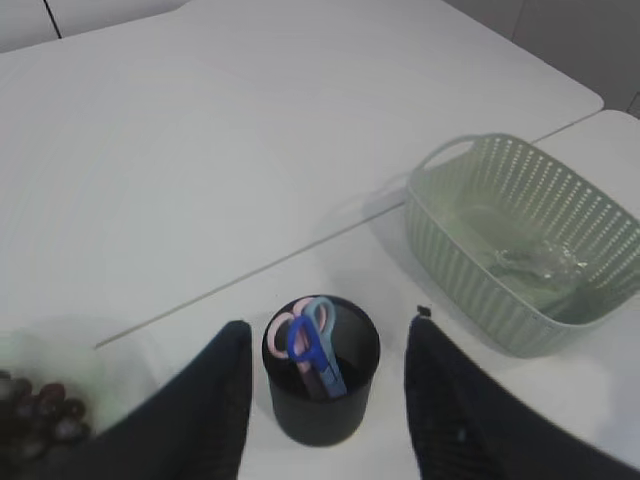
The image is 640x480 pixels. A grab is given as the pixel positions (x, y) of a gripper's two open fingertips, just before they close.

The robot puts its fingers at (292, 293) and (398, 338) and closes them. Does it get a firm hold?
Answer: No

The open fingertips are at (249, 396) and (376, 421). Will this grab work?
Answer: No

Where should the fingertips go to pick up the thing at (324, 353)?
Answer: [[258, 350], [383, 357]]

